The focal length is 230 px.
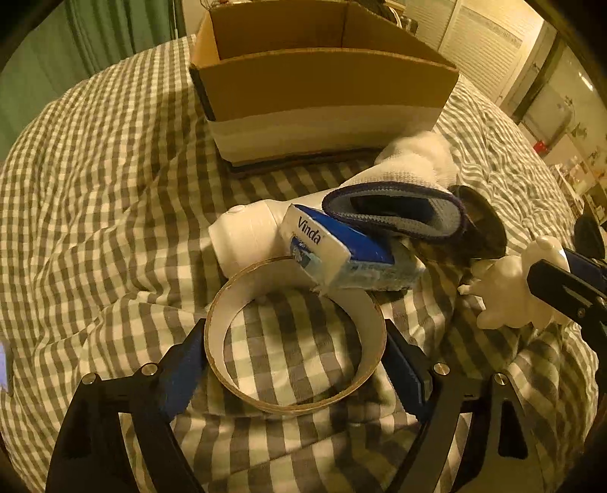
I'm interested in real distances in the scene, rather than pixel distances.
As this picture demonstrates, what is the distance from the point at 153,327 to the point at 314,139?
0.535ft

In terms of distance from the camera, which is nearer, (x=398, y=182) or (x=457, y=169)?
(x=398, y=182)

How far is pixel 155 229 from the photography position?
15.6 centimetres

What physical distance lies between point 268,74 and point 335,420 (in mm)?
185

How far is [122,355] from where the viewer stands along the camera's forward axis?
0.353 feet

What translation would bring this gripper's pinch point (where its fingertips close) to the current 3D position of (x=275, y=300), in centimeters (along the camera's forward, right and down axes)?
(0.1, -1.1, -1.2)

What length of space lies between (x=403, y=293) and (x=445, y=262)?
0.154 ft

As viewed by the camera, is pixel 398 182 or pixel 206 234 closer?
pixel 398 182

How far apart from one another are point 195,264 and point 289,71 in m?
0.13

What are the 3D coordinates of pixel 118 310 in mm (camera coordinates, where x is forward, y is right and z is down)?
(119, -115, 33)

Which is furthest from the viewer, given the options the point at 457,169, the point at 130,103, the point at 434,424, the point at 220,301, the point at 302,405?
the point at 130,103

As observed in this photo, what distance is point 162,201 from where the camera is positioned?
0.542ft

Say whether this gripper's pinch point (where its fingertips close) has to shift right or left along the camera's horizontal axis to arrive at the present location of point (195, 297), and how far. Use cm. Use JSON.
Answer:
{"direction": "left", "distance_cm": 6.2}

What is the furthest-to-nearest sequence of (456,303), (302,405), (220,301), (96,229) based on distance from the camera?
(96,229) > (456,303) > (220,301) > (302,405)

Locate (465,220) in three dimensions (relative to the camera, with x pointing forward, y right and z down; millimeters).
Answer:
(75, 69, -16)

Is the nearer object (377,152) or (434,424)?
(434,424)

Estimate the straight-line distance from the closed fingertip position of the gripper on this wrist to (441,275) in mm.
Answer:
105

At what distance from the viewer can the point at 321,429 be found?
9.5 cm

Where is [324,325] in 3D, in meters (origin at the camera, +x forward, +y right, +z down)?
(0.128, 0.017, 0.037)

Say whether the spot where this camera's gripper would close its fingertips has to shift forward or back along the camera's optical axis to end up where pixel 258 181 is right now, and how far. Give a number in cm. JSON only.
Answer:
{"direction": "forward", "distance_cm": 4.8}

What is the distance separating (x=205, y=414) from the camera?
3.96 inches

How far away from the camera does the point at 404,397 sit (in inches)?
2.80

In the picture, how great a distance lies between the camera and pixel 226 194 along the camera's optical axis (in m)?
0.17

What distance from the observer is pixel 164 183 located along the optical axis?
0.566 feet

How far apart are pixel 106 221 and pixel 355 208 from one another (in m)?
0.22

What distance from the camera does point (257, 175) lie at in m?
0.18

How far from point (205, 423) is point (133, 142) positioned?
279 millimetres
